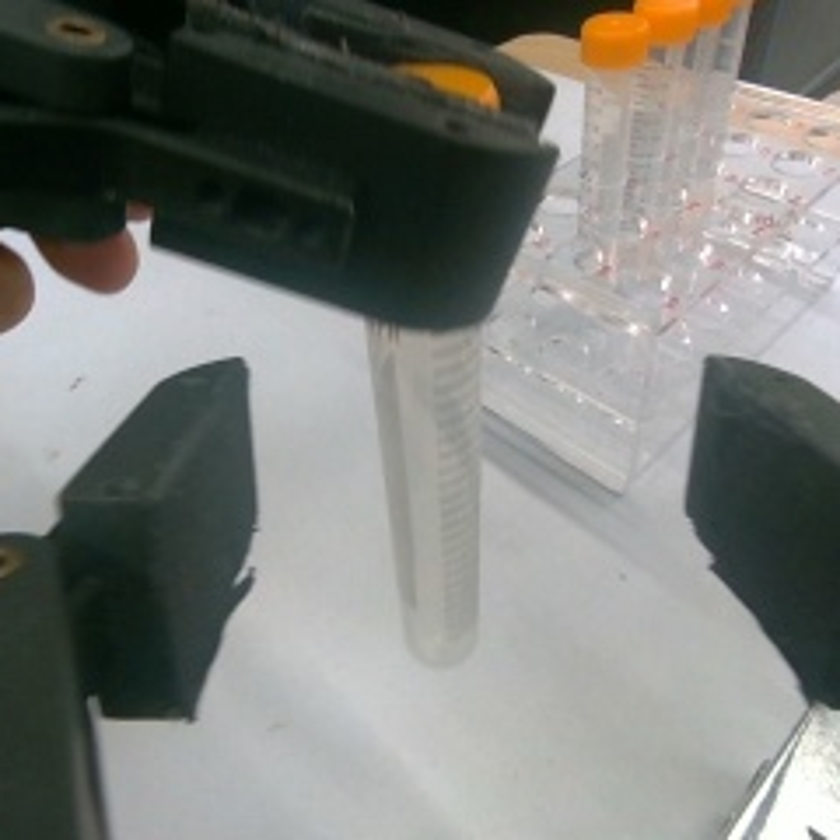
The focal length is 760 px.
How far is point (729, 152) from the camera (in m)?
0.278
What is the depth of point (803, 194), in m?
0.256
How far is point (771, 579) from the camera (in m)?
0.088
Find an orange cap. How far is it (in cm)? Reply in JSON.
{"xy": [607, 57], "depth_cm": 23.6}
